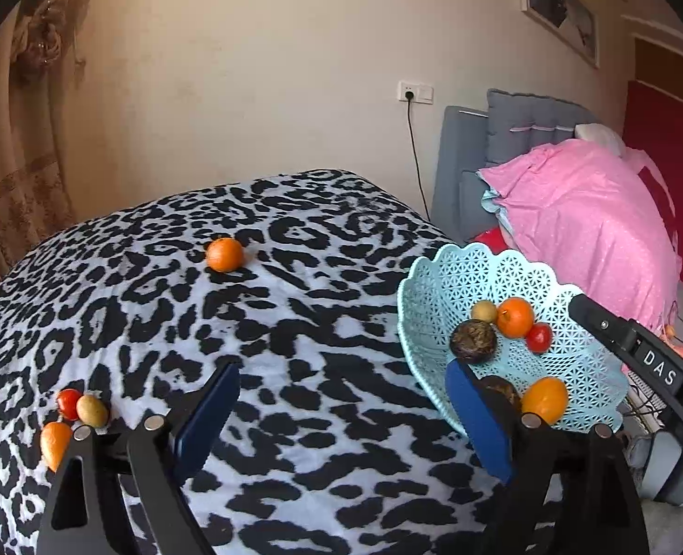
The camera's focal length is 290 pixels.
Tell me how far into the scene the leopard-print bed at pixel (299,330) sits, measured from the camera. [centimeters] About 23.6cm
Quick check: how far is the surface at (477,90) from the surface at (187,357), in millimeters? About 1572mm
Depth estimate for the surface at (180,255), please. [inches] About 12.0in
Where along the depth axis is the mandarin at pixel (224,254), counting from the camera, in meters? About 0.272m
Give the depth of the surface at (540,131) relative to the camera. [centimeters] About 102.9cm
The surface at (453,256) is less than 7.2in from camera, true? No
